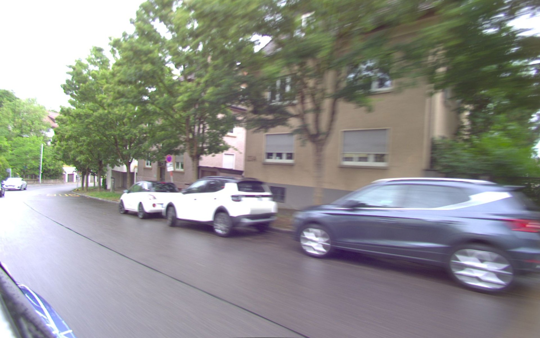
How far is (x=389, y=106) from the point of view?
1090 centimetres

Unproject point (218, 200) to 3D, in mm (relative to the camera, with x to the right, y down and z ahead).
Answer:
(-1240, 824, 7434)

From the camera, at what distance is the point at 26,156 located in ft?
201

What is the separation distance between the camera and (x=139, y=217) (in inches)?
414

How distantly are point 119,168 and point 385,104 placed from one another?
33821 millimetres

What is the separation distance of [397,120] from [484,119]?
5.26m

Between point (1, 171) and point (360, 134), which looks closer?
point (360, 134)

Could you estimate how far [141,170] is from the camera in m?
28.2

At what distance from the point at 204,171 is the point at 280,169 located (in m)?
8.29

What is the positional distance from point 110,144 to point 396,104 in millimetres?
20839

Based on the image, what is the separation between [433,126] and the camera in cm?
1025

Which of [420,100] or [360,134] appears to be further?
[360,134]

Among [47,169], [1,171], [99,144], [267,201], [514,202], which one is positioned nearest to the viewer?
[514,202]

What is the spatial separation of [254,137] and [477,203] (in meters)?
12.4

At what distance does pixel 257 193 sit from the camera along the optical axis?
7591 millimetres

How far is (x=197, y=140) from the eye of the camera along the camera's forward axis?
13413 mm

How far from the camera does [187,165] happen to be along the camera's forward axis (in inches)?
857

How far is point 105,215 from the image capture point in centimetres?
1165

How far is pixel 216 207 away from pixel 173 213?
2236mm

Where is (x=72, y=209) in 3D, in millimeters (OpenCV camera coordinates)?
(-9318, 1964, 13513)

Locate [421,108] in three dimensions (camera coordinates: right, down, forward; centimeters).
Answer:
(563, -210, 1018)

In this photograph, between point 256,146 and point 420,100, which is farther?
point 256,146

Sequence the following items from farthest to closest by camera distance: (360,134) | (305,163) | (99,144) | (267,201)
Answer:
(99,144), (305,163), (360,134), (267,201)
